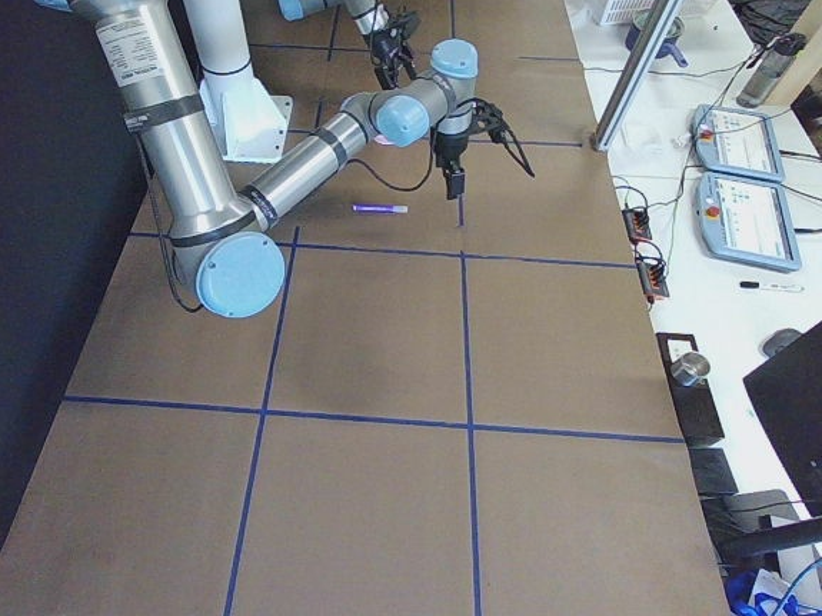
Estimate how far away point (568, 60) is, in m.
1.672
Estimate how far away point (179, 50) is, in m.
0.612
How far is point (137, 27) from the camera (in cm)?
57.7
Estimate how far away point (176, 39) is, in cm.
61.0
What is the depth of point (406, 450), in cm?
98.1
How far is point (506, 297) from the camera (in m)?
1.175
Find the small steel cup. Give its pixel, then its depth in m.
(689, 368), 1.084 m
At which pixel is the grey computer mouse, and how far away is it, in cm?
(781, 339), 118.2 cm
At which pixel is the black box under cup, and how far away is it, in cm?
(696, 408), 106.6 cm
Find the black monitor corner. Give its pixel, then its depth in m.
(786, 388), 0.902 m
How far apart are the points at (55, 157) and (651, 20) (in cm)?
130.5
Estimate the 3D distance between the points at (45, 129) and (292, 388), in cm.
70.5
